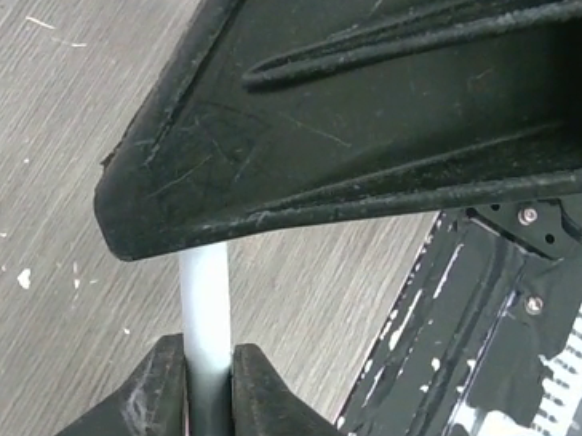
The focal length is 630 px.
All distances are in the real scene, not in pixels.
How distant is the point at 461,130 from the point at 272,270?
0.889 feet

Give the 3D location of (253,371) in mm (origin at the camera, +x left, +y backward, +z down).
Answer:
(7, -115, 29)

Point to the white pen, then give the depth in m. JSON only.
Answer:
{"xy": [207, 289], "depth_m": 0.115}

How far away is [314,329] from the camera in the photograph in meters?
0.362

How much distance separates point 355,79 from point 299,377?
28.1 centimetres

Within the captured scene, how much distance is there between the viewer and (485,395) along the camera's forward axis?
37.6 cm

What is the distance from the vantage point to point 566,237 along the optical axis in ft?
1.353

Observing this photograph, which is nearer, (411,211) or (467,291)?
(411,211)

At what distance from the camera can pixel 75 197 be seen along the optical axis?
34.5 centimetres

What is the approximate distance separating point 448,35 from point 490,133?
19mm

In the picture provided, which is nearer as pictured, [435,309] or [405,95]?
[405,95]

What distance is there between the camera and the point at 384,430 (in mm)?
359

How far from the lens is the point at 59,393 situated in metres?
0.317

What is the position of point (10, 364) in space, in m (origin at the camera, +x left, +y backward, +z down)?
(0.149, -0.314, 0.078)

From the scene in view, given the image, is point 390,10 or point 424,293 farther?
point 424,293

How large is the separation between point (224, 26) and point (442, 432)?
1.079ft

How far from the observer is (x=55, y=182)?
34.4cm

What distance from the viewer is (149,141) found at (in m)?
0.096
